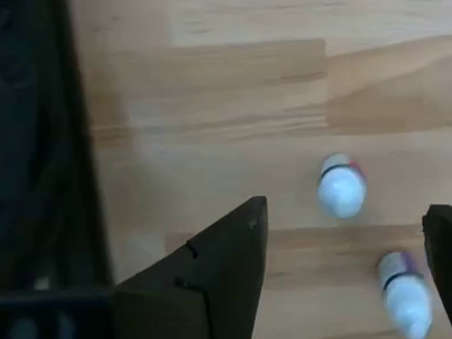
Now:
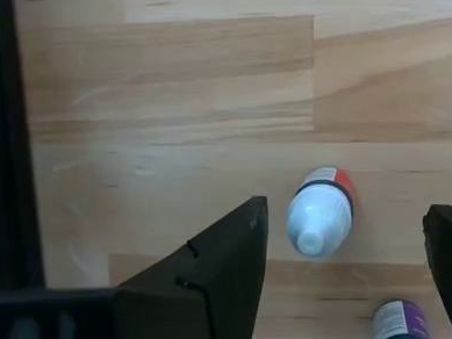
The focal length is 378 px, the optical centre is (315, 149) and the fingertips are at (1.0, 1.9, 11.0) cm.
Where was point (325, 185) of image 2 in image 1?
[343, 168]
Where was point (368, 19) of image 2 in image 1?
[367, 40]
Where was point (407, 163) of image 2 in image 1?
[400, 148]
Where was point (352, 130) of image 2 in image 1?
[357, 125]
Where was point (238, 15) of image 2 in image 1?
[264, 39]
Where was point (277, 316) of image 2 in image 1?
[300, 270]
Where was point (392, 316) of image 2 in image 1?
[392, 263]
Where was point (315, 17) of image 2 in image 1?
[326, 40]
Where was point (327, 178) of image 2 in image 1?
[344, 162]
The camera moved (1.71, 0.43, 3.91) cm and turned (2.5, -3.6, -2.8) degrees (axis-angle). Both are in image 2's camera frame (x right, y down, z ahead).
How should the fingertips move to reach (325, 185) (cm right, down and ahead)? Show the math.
In image 1: (343, 168)
Lens distortion: small
With the camera's turn undone = (343, 168) rotated by (-2.5, 3.6, 2.8) degrees = (366, 187)
Parallax in x = 366 − 325 = 41 px
Pixels from centre = 366 − 315 = 51 px
Depth = (focal length × move right − pixels from centre × move ahead) / parallax = (378 × 1.71 − 51 × 3.91) / 41 = (646.38 − 199.41) / 41 = 446.97 / 41 = 10.9 cm
Right of the camera = (x − centre x) × depth / focal length = (325 − 315) × 10.9 / 378 = 0.3 cm
Down from the camera = (y − centre y) × depth / focal length = (185 − 149) × 10.9 / 378 = 1.0 cm
Offset = (right, down, depth) − fingertips = (0.3, 1.0, 10.9) − (1.0, 1.9, 11.0) = (-0.7, -0.9, -0.1) cm
Between the fingers? yes
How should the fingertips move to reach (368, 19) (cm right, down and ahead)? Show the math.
In image 1: (367, 40)
Lens distortion: small
With the camera's turn undone = (367, 40) rotated by (-2.5, 3.6, 2.8) degrees = (396, 60)
Parallax in y = 60 − 19 = 41 px
Pixels from centre = 60 − 149 = -89 px
Depth = (focal length × move down − pixels from centre × move ahead) / parallax = (378 × 0.43 − (-89) × 3.91) / 41 = (162.54 − (-347.99)) / 41 = 510.53 / 41 = 12.5 cm
Right of the camera = (x − centre x) × depth / focal length = (368 − 315) × 12.5 / 378 = 1.8 cm
Down from the camera = (y − centre y) × depth / focal length = (19 − 149) × 12.5 / 378 = -4.3 cm
Offset = (right, down, depth) − fingertips = (1.8, -4.3, 12.5) − (1.0, 1.9, 11.0) = (0.8, -6.2, 1.5) cm
Between the fingers? no
